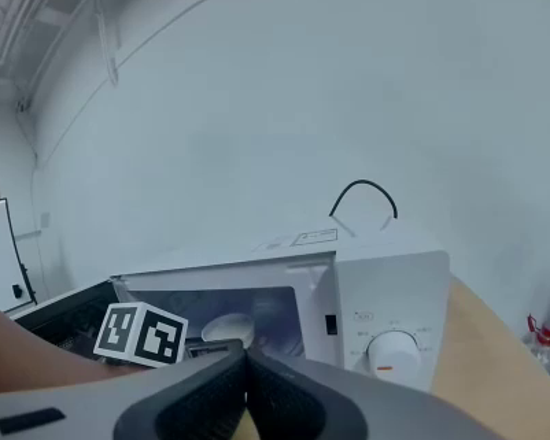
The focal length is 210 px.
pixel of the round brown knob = round brown knob not found
depth at point (392, 310) (meters) = 0.13
